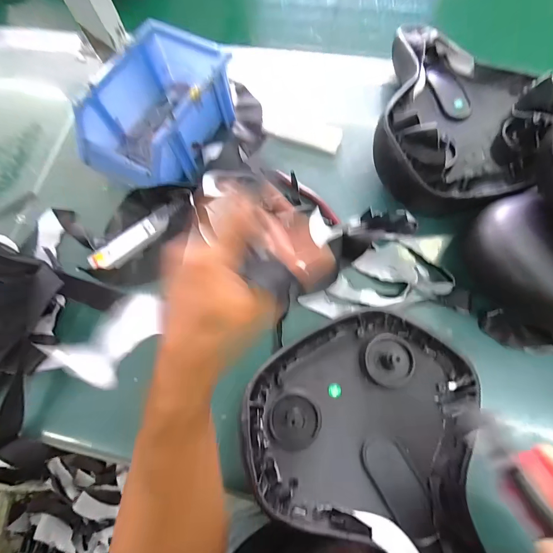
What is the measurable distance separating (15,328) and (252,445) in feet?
0.90

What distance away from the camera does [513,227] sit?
28.6cm

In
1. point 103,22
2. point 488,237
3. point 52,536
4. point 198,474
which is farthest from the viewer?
point 52,536

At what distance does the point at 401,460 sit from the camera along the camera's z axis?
243mm

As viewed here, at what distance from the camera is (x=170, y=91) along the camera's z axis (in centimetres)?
43.6

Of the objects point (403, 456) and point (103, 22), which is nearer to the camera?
point (403, 456)

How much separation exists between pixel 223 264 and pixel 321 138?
281 mm

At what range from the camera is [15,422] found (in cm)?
30.4

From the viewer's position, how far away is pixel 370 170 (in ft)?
1.24

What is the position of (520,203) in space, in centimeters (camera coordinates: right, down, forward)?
(22.2, -6.7, 29.1)

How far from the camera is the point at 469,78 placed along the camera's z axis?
13.99 inches

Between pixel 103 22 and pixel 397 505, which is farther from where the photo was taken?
pixel 103 22

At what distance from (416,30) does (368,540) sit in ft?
1.75

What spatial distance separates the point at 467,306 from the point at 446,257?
5.8 cm

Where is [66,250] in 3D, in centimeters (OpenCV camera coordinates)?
(-24.8, -3.1, 37.8)

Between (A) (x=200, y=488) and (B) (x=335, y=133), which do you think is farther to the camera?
(B) (x=335, y=133)

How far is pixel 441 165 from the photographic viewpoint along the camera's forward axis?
0.31 meters

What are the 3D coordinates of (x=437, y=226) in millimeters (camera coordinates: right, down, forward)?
(175, -55, 347)

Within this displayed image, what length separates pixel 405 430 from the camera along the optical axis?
0.25 m

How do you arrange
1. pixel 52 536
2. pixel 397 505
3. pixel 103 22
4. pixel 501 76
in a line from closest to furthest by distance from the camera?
pixel 397 505
pixel 501 76
pixel 103 22
pixel 52 536

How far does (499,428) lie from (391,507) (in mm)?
136

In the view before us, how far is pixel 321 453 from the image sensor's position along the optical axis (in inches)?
9.77
